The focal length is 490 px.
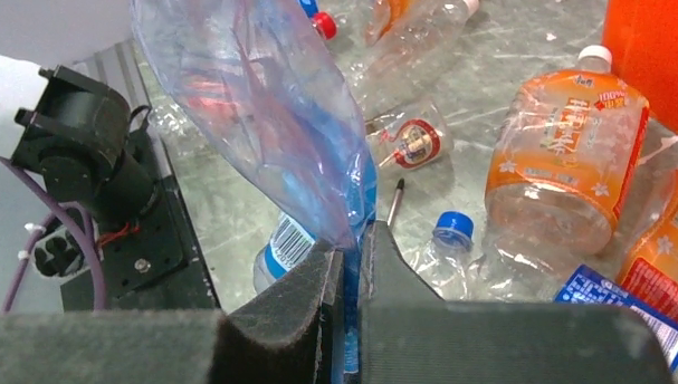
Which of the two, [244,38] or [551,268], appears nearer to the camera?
[244,38]

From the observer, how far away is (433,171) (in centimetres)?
45.3

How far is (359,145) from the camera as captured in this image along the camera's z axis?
0.12 m

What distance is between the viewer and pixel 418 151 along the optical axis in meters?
0.42

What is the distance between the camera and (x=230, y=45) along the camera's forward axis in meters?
0.11

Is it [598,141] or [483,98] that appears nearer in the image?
[598,141]

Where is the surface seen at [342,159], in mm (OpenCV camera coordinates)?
(1, -8, 121)

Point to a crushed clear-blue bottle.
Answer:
(245, 95)

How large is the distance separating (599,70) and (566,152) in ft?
0.42

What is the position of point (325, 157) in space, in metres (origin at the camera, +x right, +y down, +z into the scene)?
(-0.003, -0.008, 0.120)

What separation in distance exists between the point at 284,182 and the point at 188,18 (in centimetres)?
4.2

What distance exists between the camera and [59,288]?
474 millimetres

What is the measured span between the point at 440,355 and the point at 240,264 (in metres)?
0.43

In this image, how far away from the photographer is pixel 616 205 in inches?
12.66

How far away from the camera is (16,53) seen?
64.8 cm

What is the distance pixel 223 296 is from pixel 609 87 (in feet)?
1.21

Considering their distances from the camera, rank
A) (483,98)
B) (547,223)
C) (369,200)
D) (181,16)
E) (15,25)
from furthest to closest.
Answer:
(15,25) → (483,98) → (547,223) → (369,200) → (181,16)

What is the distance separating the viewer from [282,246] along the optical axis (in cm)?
17.7
